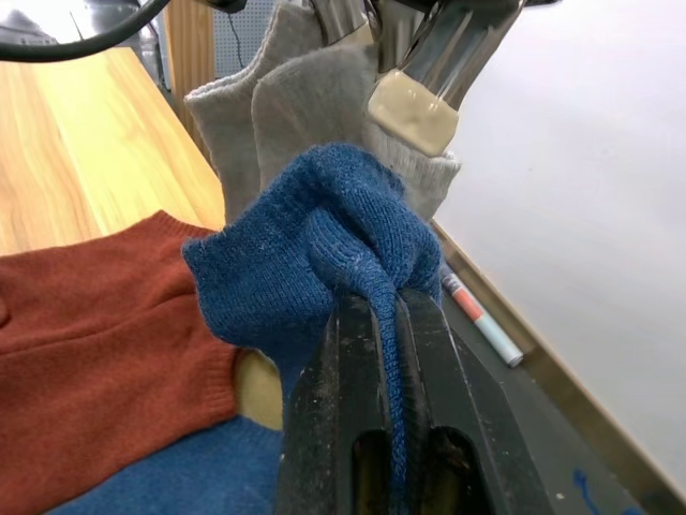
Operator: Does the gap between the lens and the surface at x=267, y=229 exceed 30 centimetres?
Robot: no
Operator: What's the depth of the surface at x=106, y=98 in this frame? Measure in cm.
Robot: 47.9
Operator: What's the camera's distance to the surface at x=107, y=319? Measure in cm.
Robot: 26.3
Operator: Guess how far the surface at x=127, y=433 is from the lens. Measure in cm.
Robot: 21.7
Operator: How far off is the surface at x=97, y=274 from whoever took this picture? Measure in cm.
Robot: 28.9
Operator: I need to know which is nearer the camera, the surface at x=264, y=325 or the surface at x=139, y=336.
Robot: surface at x=264, y=325
